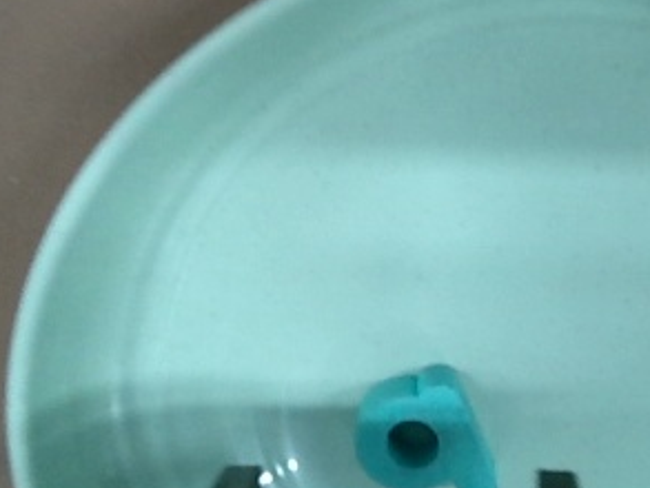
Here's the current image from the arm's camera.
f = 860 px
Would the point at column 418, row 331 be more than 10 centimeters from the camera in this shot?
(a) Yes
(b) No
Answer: (a)
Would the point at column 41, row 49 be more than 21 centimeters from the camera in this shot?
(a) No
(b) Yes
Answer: (a)
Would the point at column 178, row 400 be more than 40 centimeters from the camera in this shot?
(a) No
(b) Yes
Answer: (a)
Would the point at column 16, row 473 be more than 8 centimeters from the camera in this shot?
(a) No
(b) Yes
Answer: (b)
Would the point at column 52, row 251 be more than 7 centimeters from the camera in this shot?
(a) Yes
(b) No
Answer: (a)
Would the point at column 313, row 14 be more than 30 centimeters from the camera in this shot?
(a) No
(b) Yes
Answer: (a)
